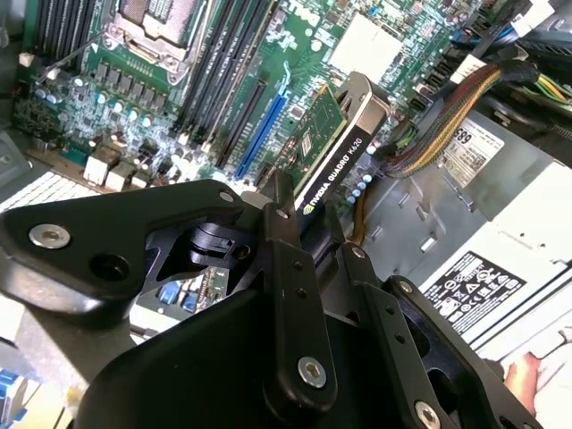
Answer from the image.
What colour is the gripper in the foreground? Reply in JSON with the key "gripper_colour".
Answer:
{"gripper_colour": "black"}
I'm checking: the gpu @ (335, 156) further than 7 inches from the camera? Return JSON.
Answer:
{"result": false}
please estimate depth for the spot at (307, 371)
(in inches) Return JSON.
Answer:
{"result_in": 2.5}
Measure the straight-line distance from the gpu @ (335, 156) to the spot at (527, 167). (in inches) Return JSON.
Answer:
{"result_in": 5.4}
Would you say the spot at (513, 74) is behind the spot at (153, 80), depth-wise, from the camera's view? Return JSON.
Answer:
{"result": false}
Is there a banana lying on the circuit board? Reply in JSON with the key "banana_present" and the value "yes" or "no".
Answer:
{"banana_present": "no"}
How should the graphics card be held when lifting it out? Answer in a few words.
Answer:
By its edges, gently.
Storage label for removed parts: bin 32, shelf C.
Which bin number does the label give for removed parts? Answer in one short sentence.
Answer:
The label says bin 32.
